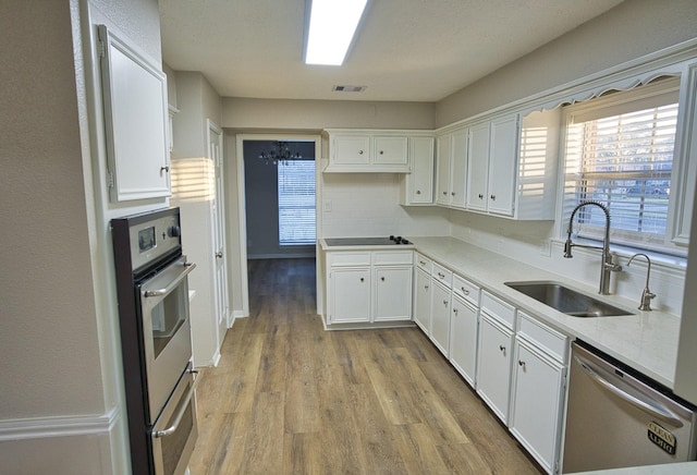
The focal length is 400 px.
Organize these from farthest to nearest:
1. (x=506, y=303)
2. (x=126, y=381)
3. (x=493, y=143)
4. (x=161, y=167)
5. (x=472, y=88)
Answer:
(x=472, y=88) > (x=493, y=143) > (x=506, y=303) > (x=161, y=167) > (x=126, y=381)

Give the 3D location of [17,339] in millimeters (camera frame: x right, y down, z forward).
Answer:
(-1040, 320, 1265)

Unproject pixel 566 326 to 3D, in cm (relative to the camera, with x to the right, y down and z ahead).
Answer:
(101, 41, 186)

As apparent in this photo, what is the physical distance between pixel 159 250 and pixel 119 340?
406mm

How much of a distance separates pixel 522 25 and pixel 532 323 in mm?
1705

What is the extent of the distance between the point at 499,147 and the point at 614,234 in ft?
3.37

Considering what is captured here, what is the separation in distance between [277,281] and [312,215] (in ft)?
7.89

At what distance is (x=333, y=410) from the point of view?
2.83 metres

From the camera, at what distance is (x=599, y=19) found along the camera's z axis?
222cm

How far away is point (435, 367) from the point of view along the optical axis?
3465 millimetres

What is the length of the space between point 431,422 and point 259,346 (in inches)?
75.2

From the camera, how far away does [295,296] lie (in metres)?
5.69

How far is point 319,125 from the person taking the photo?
4.40m

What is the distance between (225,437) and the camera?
2516mm

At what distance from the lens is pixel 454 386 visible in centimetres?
314

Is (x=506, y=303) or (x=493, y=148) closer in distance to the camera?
(x=506, y=303)

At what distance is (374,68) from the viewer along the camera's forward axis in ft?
10.4

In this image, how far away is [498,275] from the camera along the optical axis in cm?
283

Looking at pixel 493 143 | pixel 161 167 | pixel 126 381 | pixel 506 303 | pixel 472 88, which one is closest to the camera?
pixel 126 381

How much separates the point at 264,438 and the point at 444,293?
5.96 ft

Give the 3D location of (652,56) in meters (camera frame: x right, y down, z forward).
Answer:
(1.30, -0.77, 1.71)

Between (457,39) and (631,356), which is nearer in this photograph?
(631,356)

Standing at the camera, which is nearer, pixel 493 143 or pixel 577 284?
pixel 577 284
